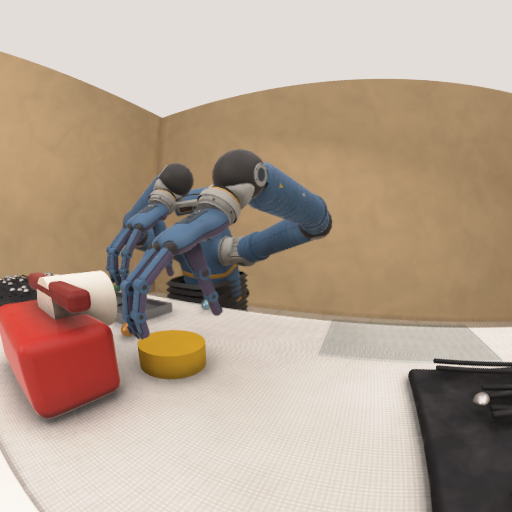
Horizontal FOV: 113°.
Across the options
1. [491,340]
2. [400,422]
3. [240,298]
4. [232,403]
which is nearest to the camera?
[400,422]

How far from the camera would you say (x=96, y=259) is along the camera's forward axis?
125.23 inches

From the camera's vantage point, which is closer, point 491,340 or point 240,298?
point 491,340

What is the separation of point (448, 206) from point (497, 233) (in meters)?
0.80

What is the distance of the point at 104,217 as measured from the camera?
3272 mm

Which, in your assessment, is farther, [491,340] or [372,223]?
[372,223]

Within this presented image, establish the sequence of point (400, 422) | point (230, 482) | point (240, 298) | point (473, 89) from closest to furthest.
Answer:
point (230, 482) < point (400, 422) < point (240, 298) < point (473, 89)

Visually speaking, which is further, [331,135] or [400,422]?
[331,135]

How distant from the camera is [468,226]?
2403 mm

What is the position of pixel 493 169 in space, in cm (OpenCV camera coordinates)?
(301.4, -109.8, 217.7)

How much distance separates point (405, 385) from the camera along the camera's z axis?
296mm

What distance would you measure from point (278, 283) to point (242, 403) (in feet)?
10.37

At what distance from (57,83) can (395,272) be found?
16.327ft

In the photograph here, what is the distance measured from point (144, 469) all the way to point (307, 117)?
12.121 ft

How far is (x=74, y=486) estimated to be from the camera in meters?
0.12

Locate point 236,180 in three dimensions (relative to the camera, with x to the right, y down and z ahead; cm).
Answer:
(-2.8, -10.9, 36.2)

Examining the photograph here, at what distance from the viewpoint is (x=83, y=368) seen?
9.01 inches

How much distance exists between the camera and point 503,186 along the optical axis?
2.13 meters

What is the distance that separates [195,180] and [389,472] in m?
4.10

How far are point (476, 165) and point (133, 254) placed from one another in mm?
5102

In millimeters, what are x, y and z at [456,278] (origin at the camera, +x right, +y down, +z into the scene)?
(2449, 275, 2501)

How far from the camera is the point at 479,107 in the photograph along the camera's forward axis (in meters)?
2.13

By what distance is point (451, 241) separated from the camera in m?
2.51
